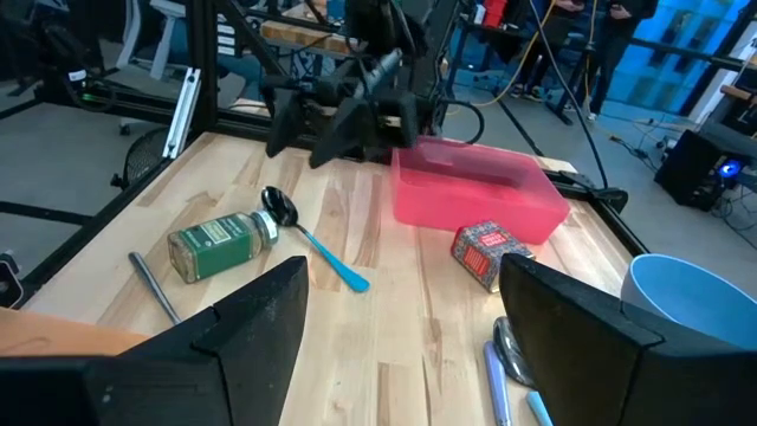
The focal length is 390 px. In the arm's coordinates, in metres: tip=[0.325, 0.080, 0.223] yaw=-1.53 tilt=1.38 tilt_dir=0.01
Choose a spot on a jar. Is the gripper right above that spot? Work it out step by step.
Jar: pixel (219, 247)
Going straight down, the gripper lands: below the image
Offset right in the image ≈ -0.146 m
Offset up in the image ≈ 0.227 m
Image right, in the arm's axes = (cos(yaw), sin(yaw)) = (cos(-1.53), sin(-1.53)) = (0.041, -0.999)
Image up, in the arm's axes = (-sin(yaw), cos(yaw)) = (0.999, 0.041)
Move = offset right × image right + offset up × image up = -0.146 × (0.041, -0.999) + 0.227 × (0.999, 0.041) = (0.221, 0.155) m
New position = tip + move = (0.325, 0.080) + (0.221, 0.155) = (0.546, 0.235) m
Length of the move = √(0.221² + 0.155²) = 0.270 m
Lined up (within 0.02 m)? 0.270 ≥ 0.02, so no
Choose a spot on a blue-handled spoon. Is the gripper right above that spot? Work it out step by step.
Blue-handled spoon: pixel (314, 241)
Going straight down, the gripper lands: below the image
Offset right in the image ≈ -0.058 m
Offset up in the image ≈ 0.300 m
Image right, in the arm's axes = (cos(yaw), sin(yaw)) = (cos(-1.53), sin(-1.53)) = (0.041, -0.999)
Image up, in the arm's axes = (-sin(yaw), cos(yaw)) = (0.999, 0.041)
Move = offset right × image right + offset up × image up = -0.058 × (0.041, -0.999) + 0.300 × (0.999, 0.041) = (0.297, 0.070) m
New position = tip + move = (0.325, 0.080) + (0.297, 0.070) = (0.622, 0.150) m
Length of the move = √(0.297² + 0.070²) = 0.305 m
Lined up (within 0.02 m)? 0.305 ≥ 0.02, so no
